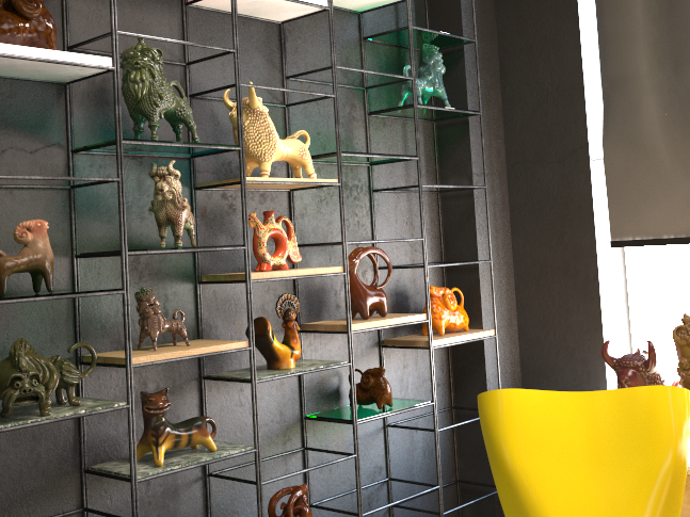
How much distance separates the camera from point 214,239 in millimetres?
3424

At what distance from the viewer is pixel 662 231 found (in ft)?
13.5

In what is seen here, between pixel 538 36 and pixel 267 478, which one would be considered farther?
pixel 538 36

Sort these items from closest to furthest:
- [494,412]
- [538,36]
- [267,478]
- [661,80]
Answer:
[494,412], [267,478], [661,80], [538,36]

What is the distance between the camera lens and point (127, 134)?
3148 mm

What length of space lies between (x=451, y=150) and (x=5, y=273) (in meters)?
2.40

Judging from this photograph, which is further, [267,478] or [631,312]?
[631,312]

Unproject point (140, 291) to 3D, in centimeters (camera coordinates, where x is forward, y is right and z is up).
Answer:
(302, -66, -11)

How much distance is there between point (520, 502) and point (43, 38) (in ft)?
6.56

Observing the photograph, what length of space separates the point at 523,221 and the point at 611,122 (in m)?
0.64

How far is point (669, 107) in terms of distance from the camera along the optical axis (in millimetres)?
4067

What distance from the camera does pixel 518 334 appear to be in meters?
4.60

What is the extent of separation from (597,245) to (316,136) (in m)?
1.41

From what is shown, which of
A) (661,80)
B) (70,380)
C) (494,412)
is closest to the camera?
(70,380)

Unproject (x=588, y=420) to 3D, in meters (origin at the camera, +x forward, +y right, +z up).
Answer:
(3.01, 0.76, -0.50)

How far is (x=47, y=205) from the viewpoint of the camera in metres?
2.91

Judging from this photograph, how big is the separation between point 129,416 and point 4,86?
1065 millimetres

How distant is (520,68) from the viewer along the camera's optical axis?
178 inches

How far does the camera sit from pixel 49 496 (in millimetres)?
2898

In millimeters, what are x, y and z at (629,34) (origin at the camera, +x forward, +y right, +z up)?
(4148, 1256, 989)

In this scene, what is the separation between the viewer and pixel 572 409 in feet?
9.92

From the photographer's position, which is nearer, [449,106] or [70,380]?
[70,380]

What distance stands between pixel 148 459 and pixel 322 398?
95cm
